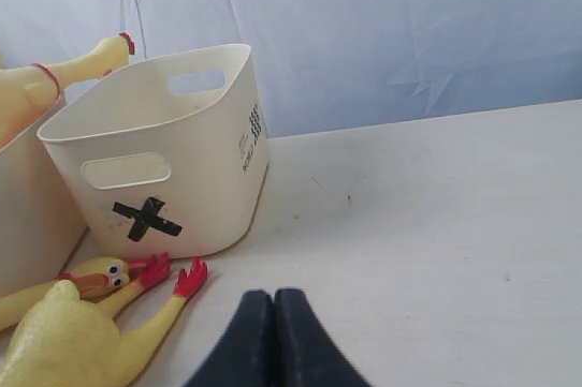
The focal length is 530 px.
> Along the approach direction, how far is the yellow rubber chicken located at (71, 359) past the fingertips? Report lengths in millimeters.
178 millimeters
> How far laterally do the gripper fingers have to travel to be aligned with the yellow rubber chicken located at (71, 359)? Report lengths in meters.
left by 0.125 meters
